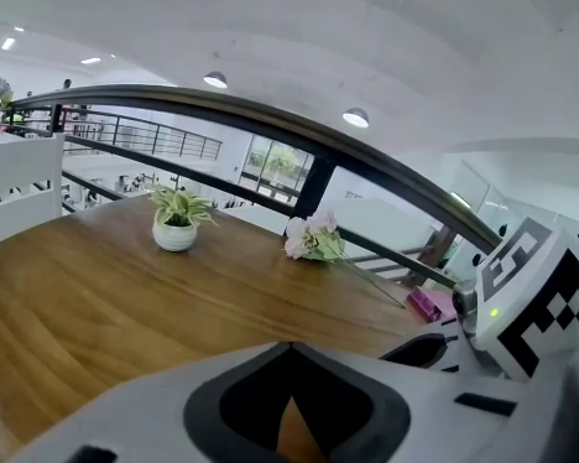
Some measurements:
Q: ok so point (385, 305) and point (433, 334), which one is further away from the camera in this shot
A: point (385, 305)
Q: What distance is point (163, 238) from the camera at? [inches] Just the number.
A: 8.5
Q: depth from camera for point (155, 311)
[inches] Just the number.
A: 5.7
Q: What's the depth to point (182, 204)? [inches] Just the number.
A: 8.8
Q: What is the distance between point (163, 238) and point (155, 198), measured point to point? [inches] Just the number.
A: 2.2
